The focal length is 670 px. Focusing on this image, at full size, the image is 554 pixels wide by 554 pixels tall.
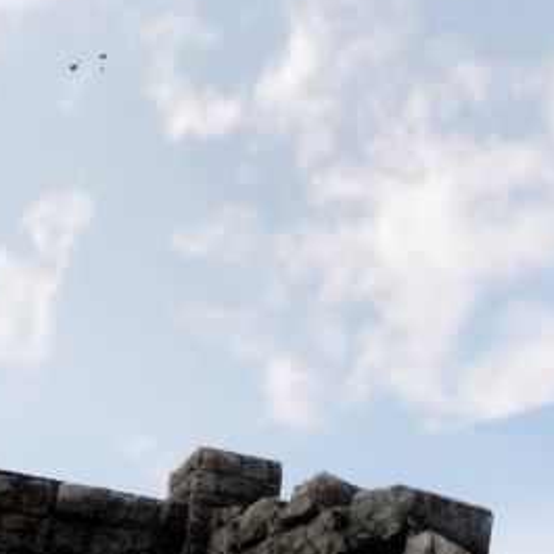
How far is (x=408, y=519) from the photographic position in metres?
4.75

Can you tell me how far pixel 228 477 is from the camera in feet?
29.6

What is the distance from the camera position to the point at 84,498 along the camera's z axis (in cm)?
815

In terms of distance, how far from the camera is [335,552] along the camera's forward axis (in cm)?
547

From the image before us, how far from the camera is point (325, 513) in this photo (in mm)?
5845

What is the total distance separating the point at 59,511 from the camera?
26.0 feet

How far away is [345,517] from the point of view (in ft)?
18.1

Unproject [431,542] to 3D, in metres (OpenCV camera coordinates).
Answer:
(1.03, 1.83, 4.46)

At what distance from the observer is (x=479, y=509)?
201 inches

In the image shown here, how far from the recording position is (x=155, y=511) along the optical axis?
8.57 m
